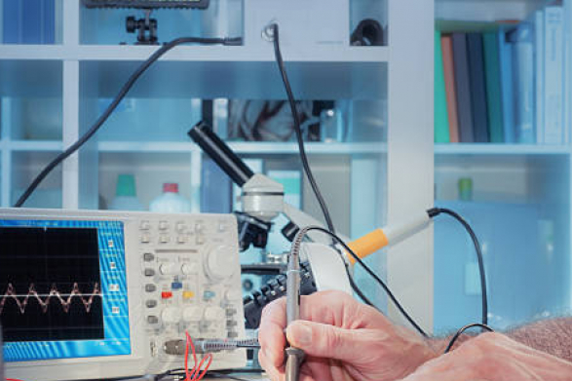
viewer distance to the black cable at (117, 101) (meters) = 1.78
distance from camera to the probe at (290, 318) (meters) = 1.28
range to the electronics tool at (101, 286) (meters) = 1.55
